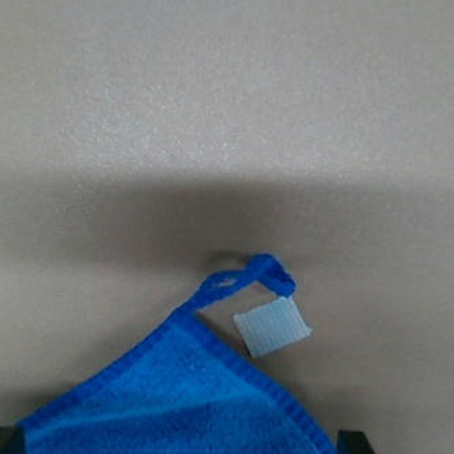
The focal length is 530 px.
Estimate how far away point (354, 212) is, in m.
0.181
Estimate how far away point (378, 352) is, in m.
0.186
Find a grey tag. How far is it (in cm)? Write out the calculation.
Pixel: (272, 327)
Opposite edges: (242, 338), (300, 314)
Apparent size = √((300 - 242)² + (338 - 314)²) = 63 px
True size ≈ 2.2 cm
Depth = focal length · true size / apparent size = 530 · 2.2 / 63 = 18.5 cm
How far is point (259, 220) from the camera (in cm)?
18.1
